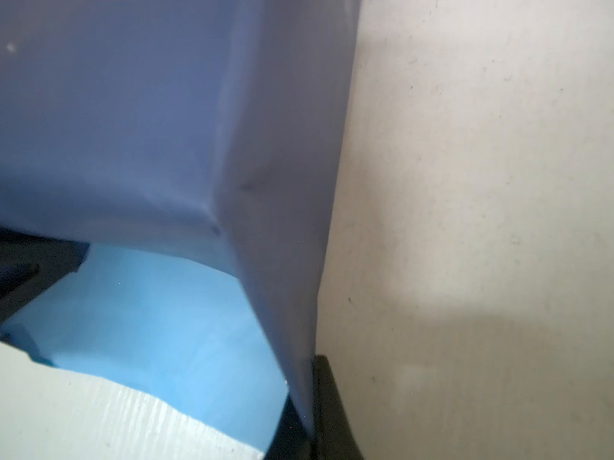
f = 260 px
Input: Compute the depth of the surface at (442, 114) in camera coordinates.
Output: 10.7 centimeters
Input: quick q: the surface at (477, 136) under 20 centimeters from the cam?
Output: yes
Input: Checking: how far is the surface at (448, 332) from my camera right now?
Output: 9.1 centimeters
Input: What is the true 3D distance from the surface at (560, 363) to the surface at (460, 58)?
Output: 11.5 centimeters
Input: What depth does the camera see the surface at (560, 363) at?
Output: 8.1 centimeters
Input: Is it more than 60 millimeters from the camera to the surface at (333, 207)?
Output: yes
